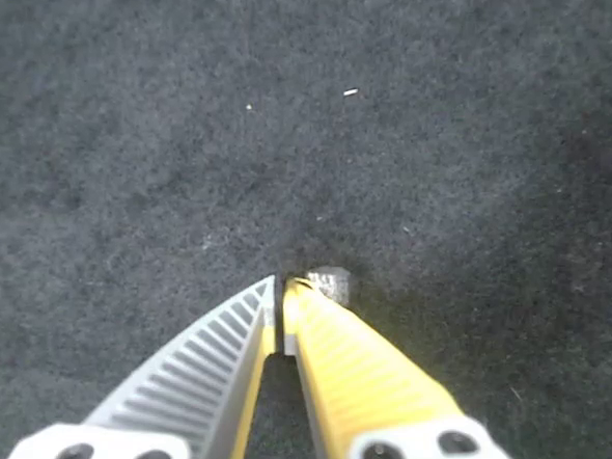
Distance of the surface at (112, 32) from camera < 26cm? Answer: Yep.
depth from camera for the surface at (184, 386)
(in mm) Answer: 86mm.
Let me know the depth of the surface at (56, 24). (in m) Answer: 0.109m.
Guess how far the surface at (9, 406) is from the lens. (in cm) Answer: 13.1cm.
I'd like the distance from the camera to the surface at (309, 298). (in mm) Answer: 114mm.
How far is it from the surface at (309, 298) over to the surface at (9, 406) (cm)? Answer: 9.0cm.
